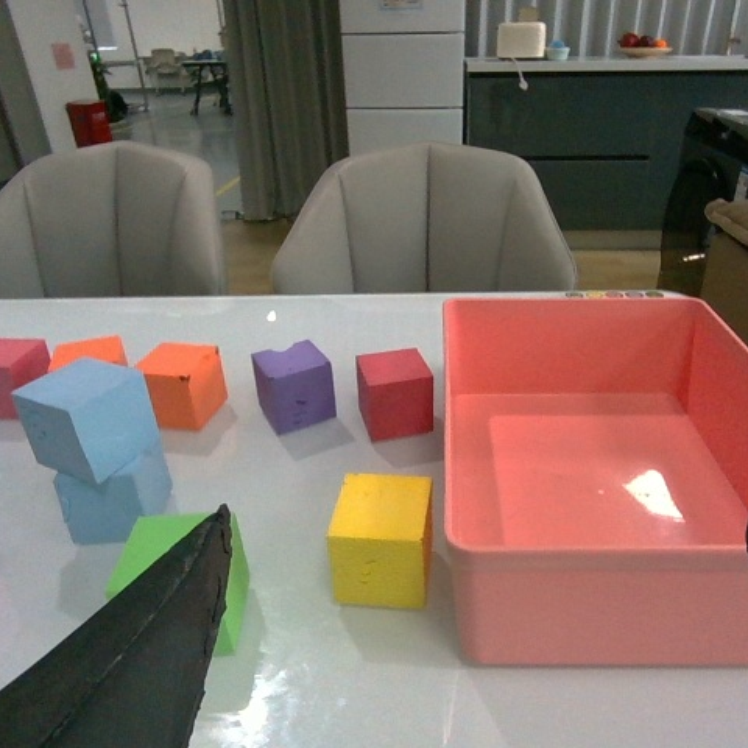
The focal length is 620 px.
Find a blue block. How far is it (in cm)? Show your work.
Position in the image: (88, 416)
Endpoints: (66, 367), (115, 471)
Size in the image = √((115 - 66)² + (471 - 367)²) = 115 px
Real size ≈ 8.2 cm
Depth = focal length · real size / size in the image = 620 · 8.2 / 115 = 44.2 cm
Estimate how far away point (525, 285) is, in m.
0.996
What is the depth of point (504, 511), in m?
0.486
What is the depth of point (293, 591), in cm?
42.1
